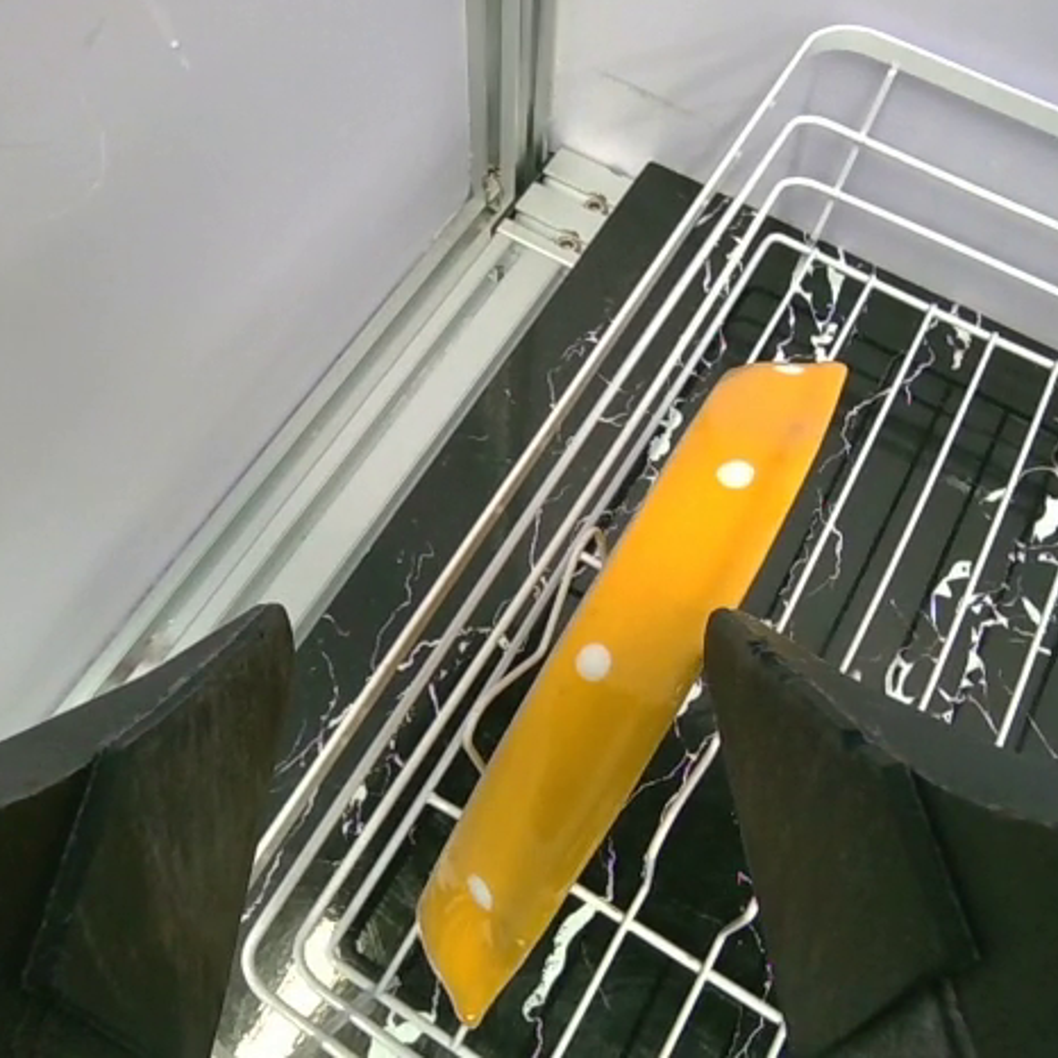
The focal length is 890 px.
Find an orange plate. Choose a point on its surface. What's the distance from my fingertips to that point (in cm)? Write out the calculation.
Where the fingertips would meet: at (504, 636), depth ≈ 14.9 cm
Orange plate: at (616, 677), depth ≈ 16.0 cm
Ahead = object depth - fingertip depth = 16.0 - 14.9 = 1.1 cm
Right of the fingertips ≈ 2.0 cm
Down from the fingertips ≈ 0.9 cm
Distance = √(ahead² + right² + down²) = √(1.1² + 2.0² + 0.9²) = 2.5 cm
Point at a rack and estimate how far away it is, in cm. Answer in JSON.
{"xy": [1015, 480], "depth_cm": 39.1}
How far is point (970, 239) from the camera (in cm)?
39.0
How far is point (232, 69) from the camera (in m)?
0.290
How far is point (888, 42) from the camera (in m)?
0.339
